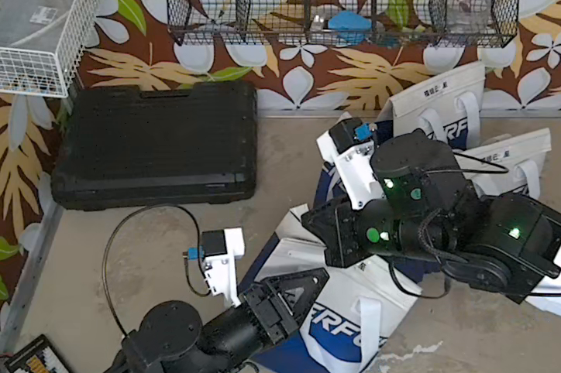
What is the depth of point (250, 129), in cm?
112.6
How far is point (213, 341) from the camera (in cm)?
58.8
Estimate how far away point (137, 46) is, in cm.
112.8
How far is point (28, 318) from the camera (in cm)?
94.6
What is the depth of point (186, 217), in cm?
55.2
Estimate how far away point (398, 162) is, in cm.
48.1
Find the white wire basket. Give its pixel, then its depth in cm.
(26, 32), 84.8 cm
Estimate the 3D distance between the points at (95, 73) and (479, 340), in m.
0.915
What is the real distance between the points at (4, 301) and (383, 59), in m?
0.834
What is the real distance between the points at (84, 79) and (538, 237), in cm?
103.2
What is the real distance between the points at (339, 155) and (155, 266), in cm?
54.7
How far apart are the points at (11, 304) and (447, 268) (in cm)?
85.0
